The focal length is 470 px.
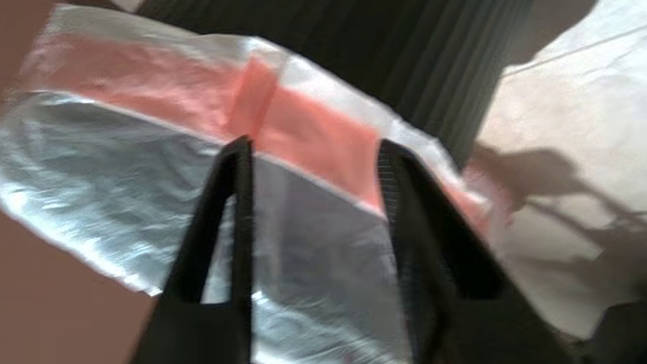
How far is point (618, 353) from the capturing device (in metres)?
0.591

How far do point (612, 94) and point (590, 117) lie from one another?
38mm

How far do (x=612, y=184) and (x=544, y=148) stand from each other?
0.250 feet

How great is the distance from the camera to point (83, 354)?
698 millimetres

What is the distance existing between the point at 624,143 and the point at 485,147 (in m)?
0.157

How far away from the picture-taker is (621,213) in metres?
0.553

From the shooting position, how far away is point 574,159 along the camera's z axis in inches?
19.69

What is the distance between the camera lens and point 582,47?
1.204 ft

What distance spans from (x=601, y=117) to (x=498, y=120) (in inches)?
3.99

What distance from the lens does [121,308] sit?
2.369 feet

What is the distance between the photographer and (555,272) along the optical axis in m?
0.853

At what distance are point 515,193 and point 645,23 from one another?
0.354 meters

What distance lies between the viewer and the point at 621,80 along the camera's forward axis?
376mm

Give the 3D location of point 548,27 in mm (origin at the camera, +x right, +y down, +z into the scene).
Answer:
(167, -116, 367)

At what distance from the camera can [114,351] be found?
715 mm

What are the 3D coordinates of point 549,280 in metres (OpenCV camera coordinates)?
(0.421, 0.186, 0.928)

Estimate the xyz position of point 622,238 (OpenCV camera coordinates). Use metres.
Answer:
(0.361, 0.068, 0.606)

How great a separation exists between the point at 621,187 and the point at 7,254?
0.799m
